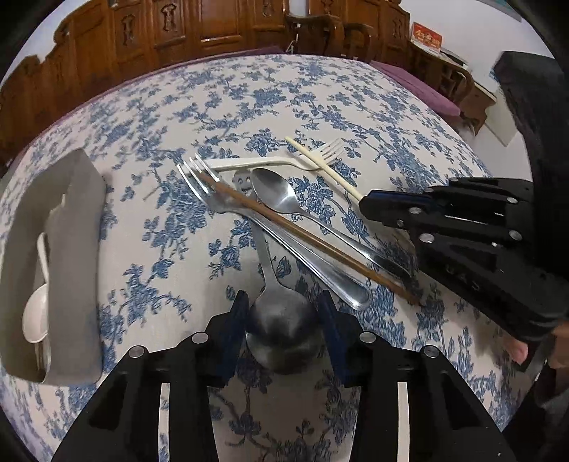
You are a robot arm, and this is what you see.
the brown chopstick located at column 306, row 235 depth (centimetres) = 15.3
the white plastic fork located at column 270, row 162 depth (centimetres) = 19.0
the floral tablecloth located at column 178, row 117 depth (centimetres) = 23.1
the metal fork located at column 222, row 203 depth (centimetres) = 16.4
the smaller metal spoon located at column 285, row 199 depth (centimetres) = 16.6
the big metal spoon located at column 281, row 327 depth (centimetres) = 10.9
